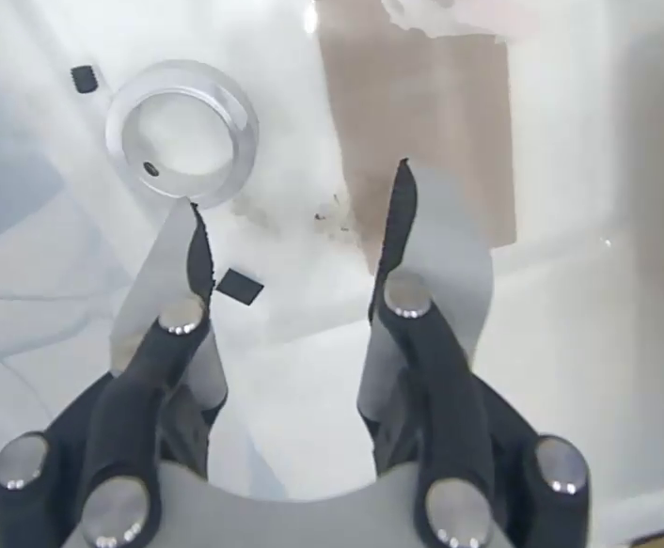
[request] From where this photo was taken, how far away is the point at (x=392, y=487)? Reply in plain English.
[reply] Relative to the camera, the point at (x=392, y=487) sits at a depth of 67 millimetres.
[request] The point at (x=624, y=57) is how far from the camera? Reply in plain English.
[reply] Along the camera's viewing axis, the point at (x=624, y=57) is 147 millimetres out.
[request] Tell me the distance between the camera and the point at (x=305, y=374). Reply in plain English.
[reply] In this image, the depth of the point at (x=305, y=374) is roughly 229 millimetres.
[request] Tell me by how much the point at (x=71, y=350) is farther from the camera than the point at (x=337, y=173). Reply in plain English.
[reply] The offset in depth of the point at (x=71, y=350) relative to the point at (x=337, y=173) is 42 millimetres.
